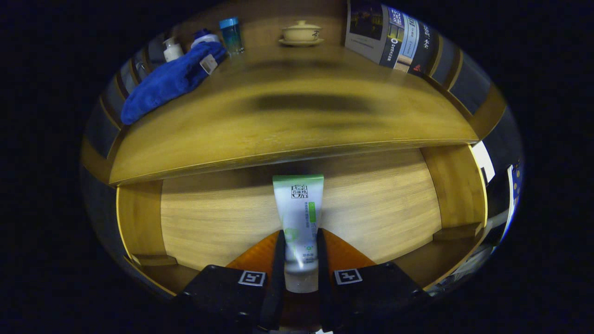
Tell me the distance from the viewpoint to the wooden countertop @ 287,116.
Roughly 13.3 cm from the viewpoint.
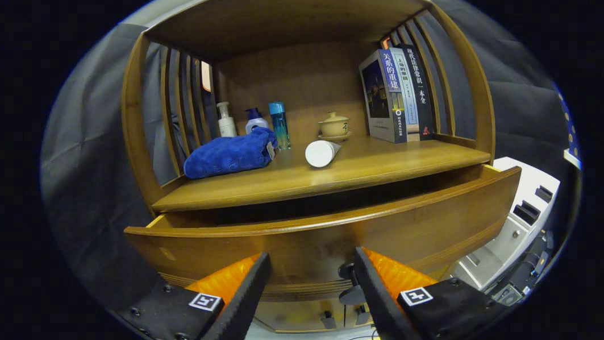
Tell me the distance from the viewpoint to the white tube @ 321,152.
Roughly 28.3 cm from the viewpoint.
